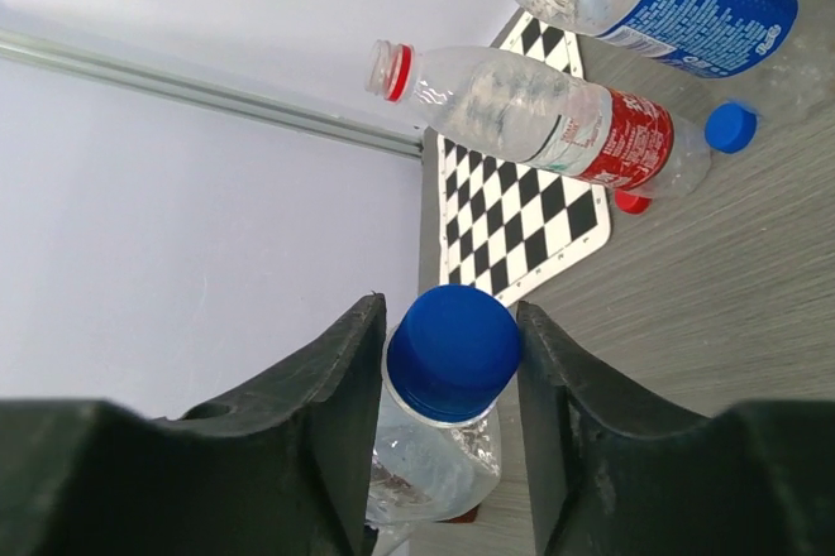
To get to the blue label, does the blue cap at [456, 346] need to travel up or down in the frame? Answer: up
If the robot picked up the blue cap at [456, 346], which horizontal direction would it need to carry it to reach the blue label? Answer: right
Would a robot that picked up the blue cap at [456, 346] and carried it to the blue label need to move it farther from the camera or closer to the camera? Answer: farther
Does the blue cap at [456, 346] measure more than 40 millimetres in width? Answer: No.
